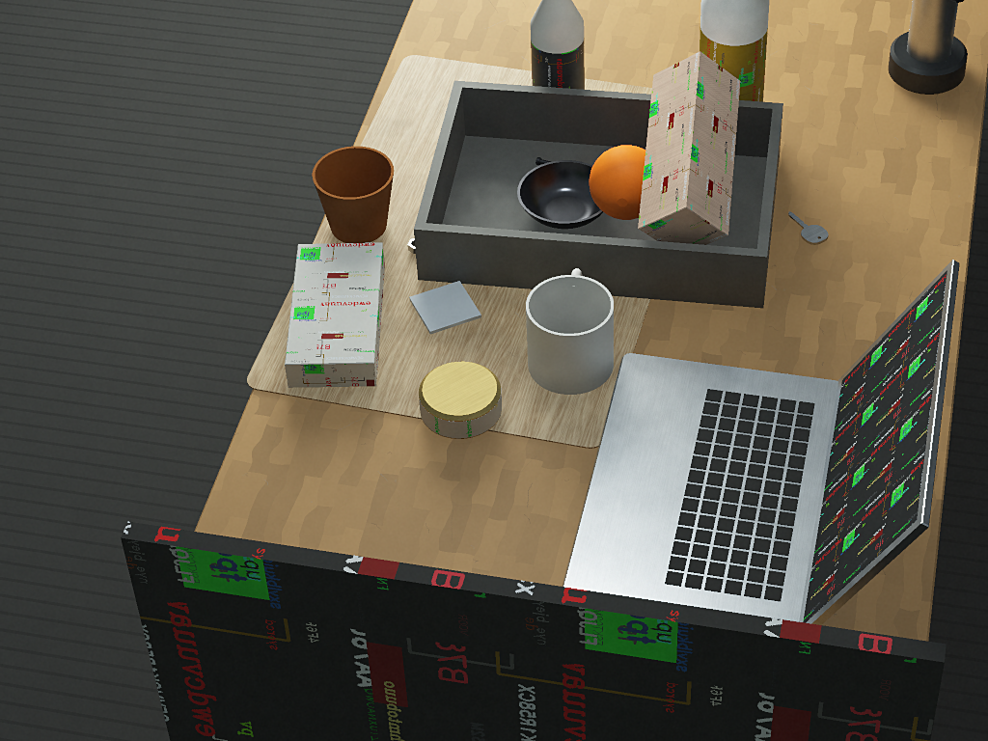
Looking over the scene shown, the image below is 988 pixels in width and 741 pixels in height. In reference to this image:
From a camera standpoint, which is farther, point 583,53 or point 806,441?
point 583,53

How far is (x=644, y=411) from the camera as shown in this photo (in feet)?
7.413

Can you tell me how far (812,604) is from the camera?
2.048 metres

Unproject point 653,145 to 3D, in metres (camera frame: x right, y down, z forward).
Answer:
(0.173, -0.245, 2.389)

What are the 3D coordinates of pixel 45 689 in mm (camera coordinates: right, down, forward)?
(-570, 406, 2800)

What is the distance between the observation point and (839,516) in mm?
2090

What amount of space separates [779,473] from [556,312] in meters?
0.306

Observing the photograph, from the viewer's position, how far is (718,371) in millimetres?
2295

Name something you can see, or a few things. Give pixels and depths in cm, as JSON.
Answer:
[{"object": "laptop", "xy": [767, 475], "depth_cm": 219.1}]

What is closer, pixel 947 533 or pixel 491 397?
pixel 491 397

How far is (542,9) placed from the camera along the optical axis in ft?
8.186

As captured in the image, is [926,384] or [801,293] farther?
[801,293]

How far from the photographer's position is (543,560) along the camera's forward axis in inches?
84.40

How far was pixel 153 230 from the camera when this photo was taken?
341.1cm

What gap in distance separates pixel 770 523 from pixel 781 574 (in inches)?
2.57

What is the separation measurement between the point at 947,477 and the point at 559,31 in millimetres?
908

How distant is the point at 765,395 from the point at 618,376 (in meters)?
0.153

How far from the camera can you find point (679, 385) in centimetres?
228.4
